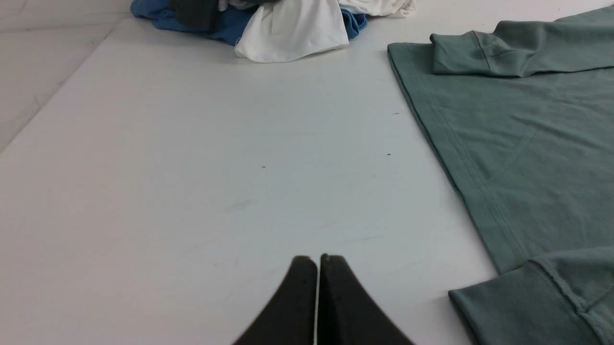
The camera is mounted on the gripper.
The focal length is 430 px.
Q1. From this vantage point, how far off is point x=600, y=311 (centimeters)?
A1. Approximately 24.3 cm.

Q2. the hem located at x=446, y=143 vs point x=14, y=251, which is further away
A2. The hem located at x=446, y=143.

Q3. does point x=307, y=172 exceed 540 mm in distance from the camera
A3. No.

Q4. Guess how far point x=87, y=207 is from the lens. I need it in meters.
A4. Approximately 0.352 m.

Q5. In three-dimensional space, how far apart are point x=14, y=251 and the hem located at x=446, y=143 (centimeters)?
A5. Approximately 35.1 cm.

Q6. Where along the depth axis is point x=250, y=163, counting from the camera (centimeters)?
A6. Approximately 38.0 cm.

